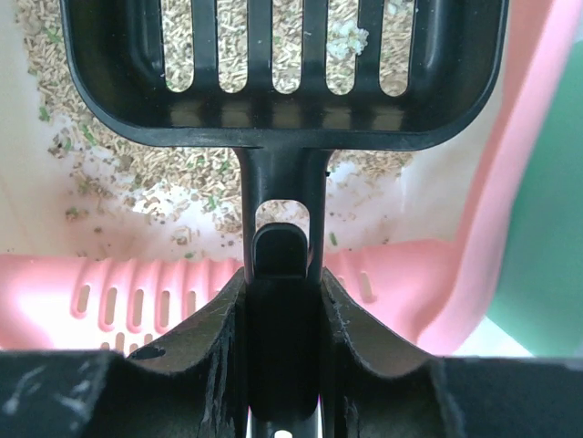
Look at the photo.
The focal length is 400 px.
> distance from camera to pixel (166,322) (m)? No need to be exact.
0.18
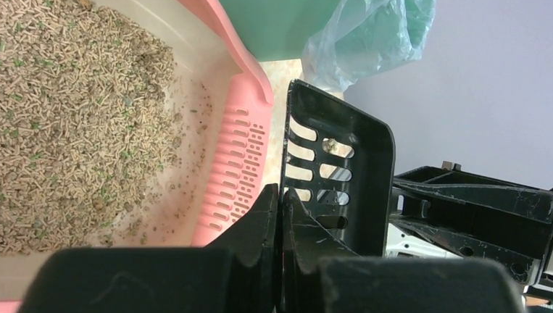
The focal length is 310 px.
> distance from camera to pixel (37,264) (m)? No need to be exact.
0.27
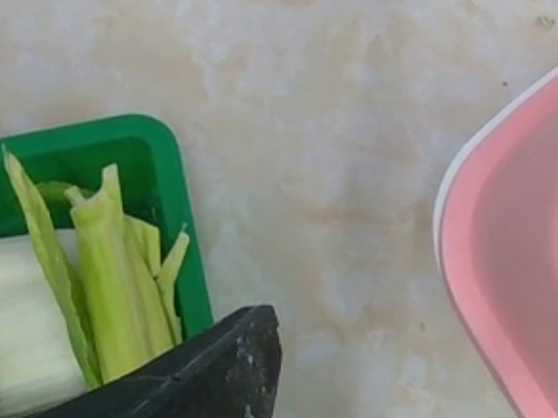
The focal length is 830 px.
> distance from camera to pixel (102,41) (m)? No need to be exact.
0.47
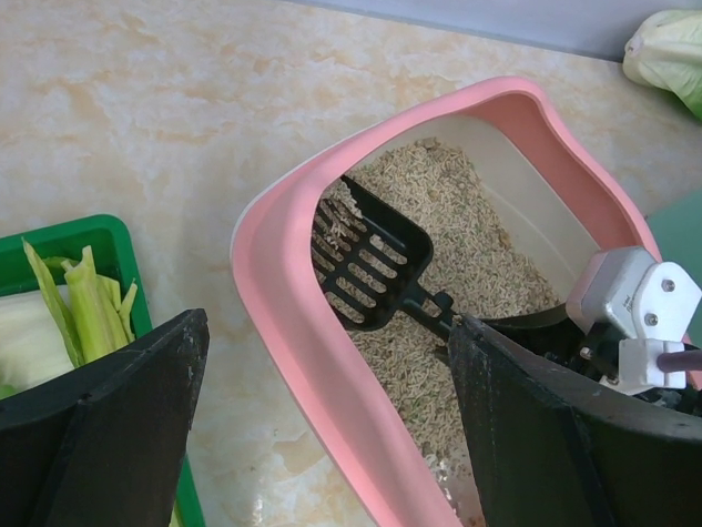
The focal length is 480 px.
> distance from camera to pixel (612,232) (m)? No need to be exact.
0.38
